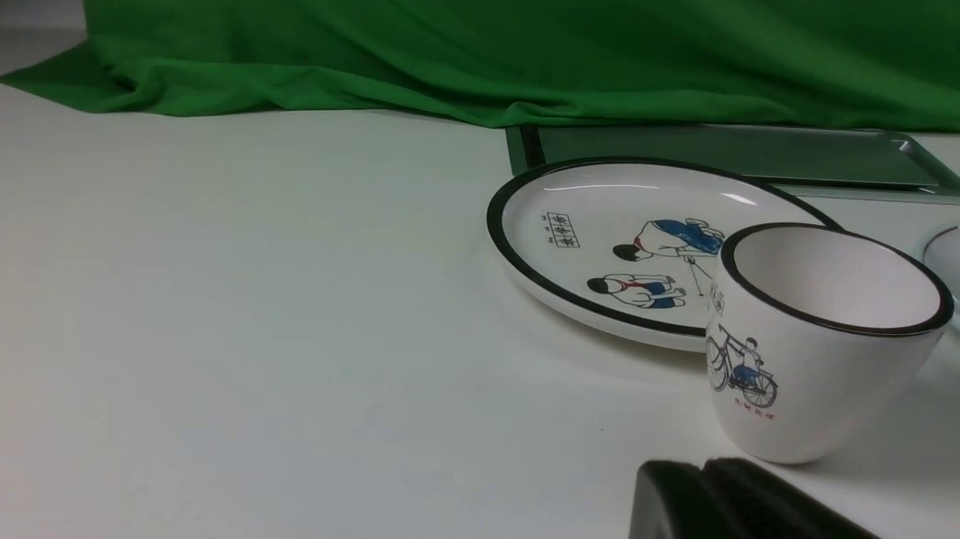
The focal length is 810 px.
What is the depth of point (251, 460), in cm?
31.8
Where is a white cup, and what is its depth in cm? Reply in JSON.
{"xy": [833, 377], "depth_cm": 27.5}
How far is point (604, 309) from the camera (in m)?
0.37
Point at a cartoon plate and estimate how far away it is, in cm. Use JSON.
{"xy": [608, 226], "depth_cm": 47.1}
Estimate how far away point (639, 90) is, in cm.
61.3
